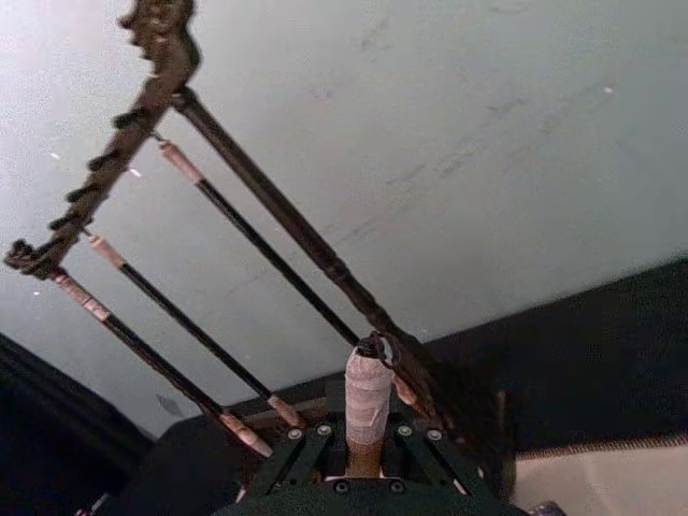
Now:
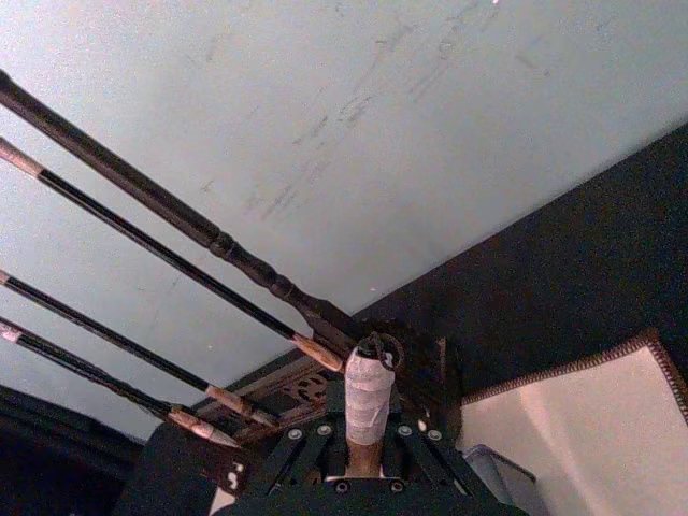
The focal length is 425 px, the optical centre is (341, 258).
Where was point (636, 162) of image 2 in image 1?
out of view
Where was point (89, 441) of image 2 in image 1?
[104, 426]
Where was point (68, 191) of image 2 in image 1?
[218, 200]
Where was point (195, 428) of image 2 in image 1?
[241, 434]
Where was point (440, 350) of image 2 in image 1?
[499, 403]
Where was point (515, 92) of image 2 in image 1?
[609, 173]
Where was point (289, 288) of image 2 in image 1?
[386, 320]
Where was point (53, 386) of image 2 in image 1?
[84, 366]
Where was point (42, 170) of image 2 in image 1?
[202, 179]
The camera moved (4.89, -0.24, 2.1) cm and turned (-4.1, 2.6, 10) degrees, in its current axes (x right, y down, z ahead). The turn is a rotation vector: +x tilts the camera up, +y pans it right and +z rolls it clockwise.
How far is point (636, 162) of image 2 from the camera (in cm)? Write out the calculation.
Match in image 1: out of view, so can't triangulate
Depth ≈ 30.3 cm
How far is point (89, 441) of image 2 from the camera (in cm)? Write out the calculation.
Match in image 1: (104, 426)
Lens distortion: small
Corrected for the turn = (104, 426) rotated by (4.1, -2.6, -10) degrees = (116, 435)
Parallax in x = 116 - 89 = 27 px
Pixels from centre = 116 - 341 = -225 px
Depth = (focal length × move right - pixels from centre × move ahead) / parallax = (425 × 4.89 - (-225) × 2.1) / 27 = (2078.25 - (-472.5)) / 27 = 2550.75 / 27 = 94.5 cm
